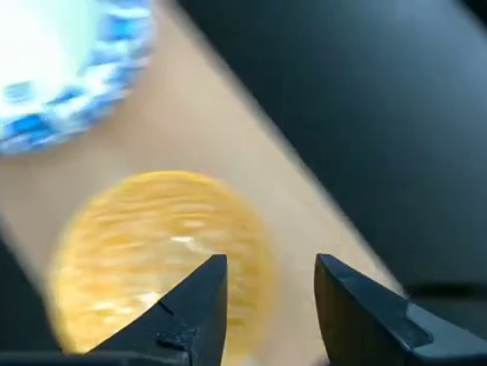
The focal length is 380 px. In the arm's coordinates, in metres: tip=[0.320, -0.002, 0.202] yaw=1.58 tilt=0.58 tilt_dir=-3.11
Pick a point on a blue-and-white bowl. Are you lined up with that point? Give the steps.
Blue-and-white bowl: at (1, 72)
Where the gripper would land: (266, 287)
Offset right in the image ~ -0.181 m
Offset up in the image ~ 0.146 m
Image right, in the arm's axes = (cos(yaw), sin(yaw)) = (cos(1.58), sin(1.58)) = (-0.009, 1.000)
Image up, in the arm's axes = (-sin(yaw), cos(yaw)) = (-1.000, -0.009)
Move = offset right * image right + offset up * image up = -0.181 * (-0.009, 1.000) + 0.146 * (-1.000, -0.009) = (-0.144, -0.182) m
Target = tip + move = (0.320, -0.002) + (-0.144, -0.182) = (0.176, -0.184) m
Length of the move = sqrt((-0.144)**2 + (-0.182)**2) = 0.232 m
Lined up (within 0.02 m)? 0.232 >= 0.02, so no
